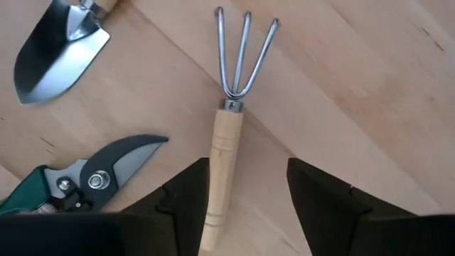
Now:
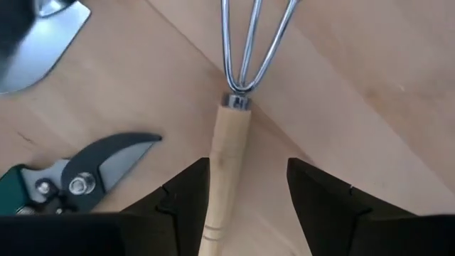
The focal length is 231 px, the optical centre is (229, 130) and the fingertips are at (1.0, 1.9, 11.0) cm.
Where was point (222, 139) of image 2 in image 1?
[220, 136]
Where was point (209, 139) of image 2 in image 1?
[208, 139]
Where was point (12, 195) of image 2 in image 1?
[35, 192]
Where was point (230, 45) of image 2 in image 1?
[225, 60]
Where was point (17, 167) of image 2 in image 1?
[40, 168]
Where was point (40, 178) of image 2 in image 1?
[60, 177]
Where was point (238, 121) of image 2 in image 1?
[233, 121]
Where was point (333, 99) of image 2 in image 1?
[309, 104]
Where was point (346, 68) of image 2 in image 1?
[319, 78]
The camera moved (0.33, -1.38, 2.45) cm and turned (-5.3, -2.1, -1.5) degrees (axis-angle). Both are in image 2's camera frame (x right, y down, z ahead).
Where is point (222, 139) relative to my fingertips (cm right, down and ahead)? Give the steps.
In image 1: (220, 136)
Lens distortion: small
Without the rotation = (220, 136) rotated by (5.3, 2.1, 1.5) degrees = (229, 114)
Disparity in y = 114 - 139 = -25 px
Pixels from centre = 114 - 130 = -16 px
Depth = (focal length · move down - pixels from centre · move ahead) / disparity = (231 · (-1.38) - (-16) · 2.45) / (-25) = (-318.78 - (-39.2)) / (-25) = -279.58 / (-25) = 11.2 cm
Right of the camera = (x - centre x) · depth / focal length = (222 - 229) · 11.2 / 231 = -0.3 cm
Down from the camera = (y - centre y) · depth / focal length = (139 - 130) · 11.2 / 231 = 0.4 cm
From the fingertips = (right, down, depth) - fingertips = (-0.3, 0.4, 11.2) - (1.0, 1.9, 11.0) = (-1.3, -1.5, 0.2) cm
Between the fingers? maybe
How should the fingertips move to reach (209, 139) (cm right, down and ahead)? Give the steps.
In image 1: (208, 139)
Lens distortion: small
Without the rotation = (208, 139) rotated by (5.3, 2.1, 1.5) degrees = (217, 117)
Disparity in y = 117 - 139 = -22 px
Pixels from centre = 117 - 130 = -13 px
Depth = (focal length · move down - pixels from centre · move ahead) / disparity = (231 · (-1.38) - (-13) · 2.45) / (-22) = (-318.78 - (-31.85)) / (-22) = -286.93 / (-22) = 13.0 cm
Right of the camera = (x - centre x) · depth / focal length = (209 - 229) · 13.0 / 231 = -1.1 cm
Down from the camera = (y - centre y) · depth / focal length = (139 - 130) · 13.0 / 231 = 0.5 cm
From the fingertips = (right, down, depth) - fingertips = (-1.1, 0.5, 13.0) - (1.0, 1.9, 11.0) = (-2.1, -1.4, 2.0) cm
Between the fingers? no
